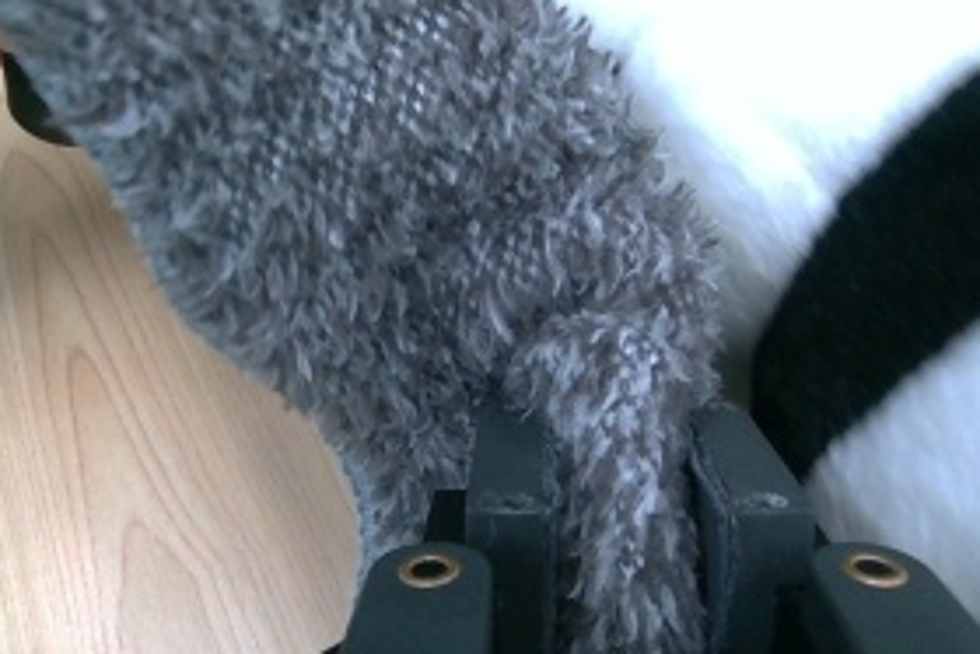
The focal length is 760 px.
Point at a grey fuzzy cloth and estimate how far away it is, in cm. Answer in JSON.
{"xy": [425, 239], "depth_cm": 10.0}
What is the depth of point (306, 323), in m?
0.100
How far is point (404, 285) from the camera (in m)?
0.102
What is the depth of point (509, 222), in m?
0.098
